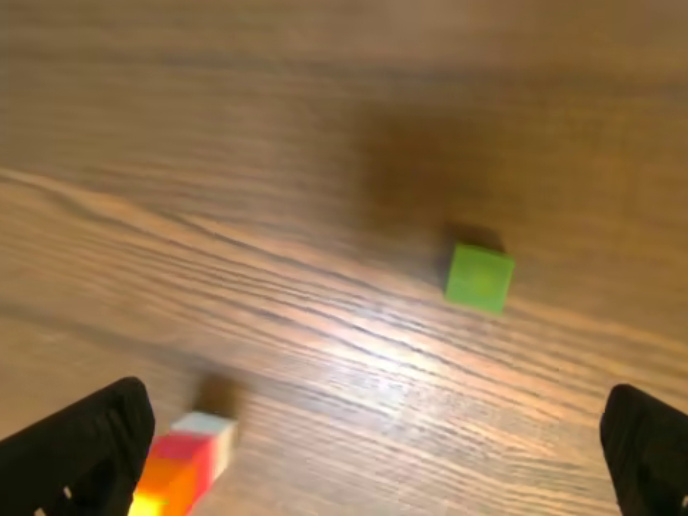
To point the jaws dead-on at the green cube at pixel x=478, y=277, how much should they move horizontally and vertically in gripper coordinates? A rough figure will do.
right 4 centimetres, down 3 centimetres

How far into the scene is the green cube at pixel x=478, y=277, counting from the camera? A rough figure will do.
21 centimetres

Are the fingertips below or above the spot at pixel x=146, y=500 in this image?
above

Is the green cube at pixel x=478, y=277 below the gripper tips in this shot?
no

